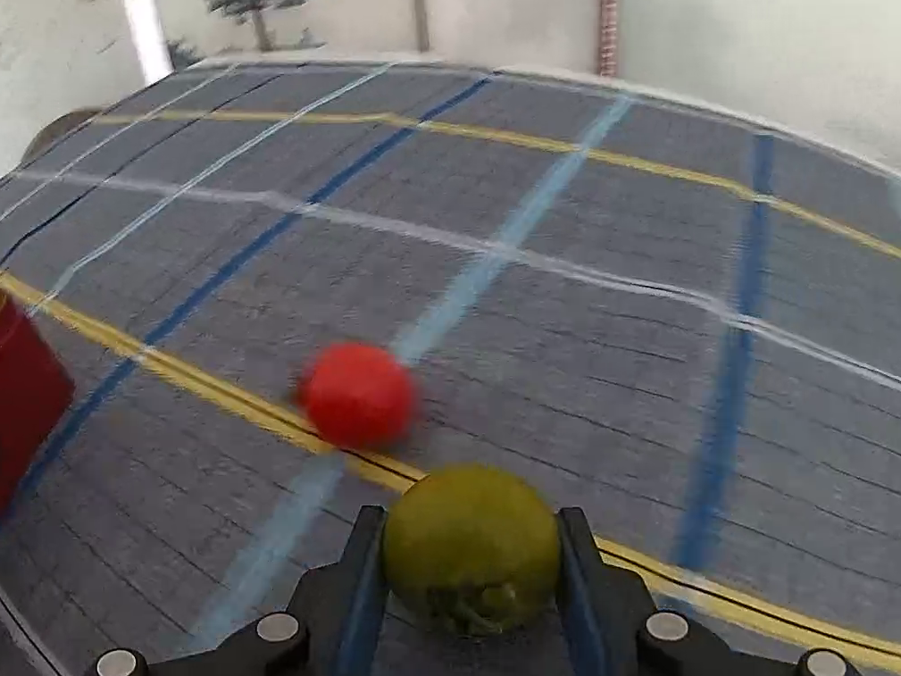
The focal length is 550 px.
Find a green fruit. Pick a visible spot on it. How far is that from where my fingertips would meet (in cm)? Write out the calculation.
Where the fingertips would meet: at (472, 533), depth: about 12.9 cm
Green fruit: at (471, 539), depth: about 9.7 cm
Ahead = object depth - fingertip depth = 9.7 - 12.9 = -3.2 cm
Right of the fingertips: about 0.0 cm
Down from the fingertips: about -0.8 cm
Straight-line distance = sqrt(ahead^2 + right^2 + down^2) = sqrt((-3.2)^2 + 0.0^2 + (-0.8)^2) = 3.3 cm
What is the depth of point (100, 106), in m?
1.268
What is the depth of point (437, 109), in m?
0.333
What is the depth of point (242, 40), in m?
1.152
